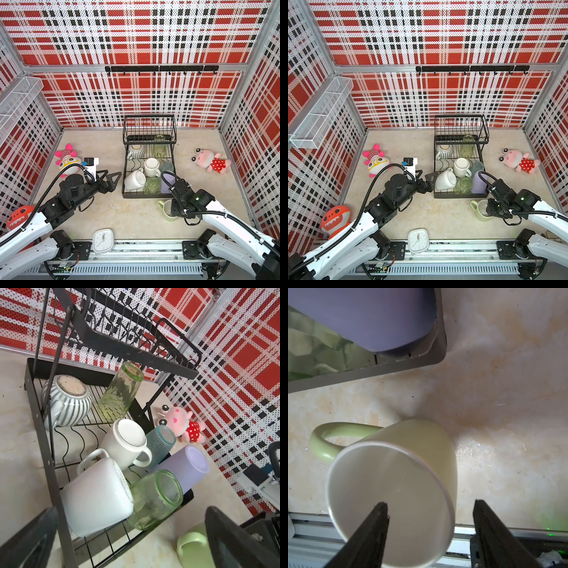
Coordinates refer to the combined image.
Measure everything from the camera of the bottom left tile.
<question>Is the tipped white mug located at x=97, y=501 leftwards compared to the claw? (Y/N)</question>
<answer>Y</answer>
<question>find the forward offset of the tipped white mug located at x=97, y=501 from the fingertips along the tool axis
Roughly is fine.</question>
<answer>9 centimeters</answer>
